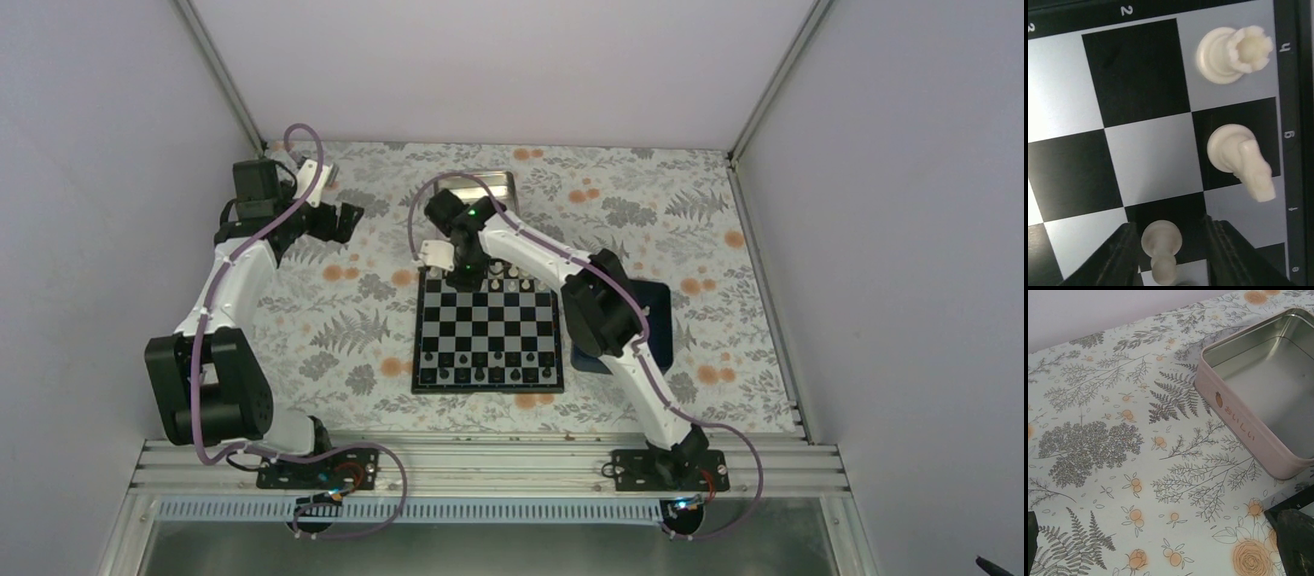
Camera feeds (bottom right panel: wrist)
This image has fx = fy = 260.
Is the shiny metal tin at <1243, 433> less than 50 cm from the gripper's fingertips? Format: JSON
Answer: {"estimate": true}
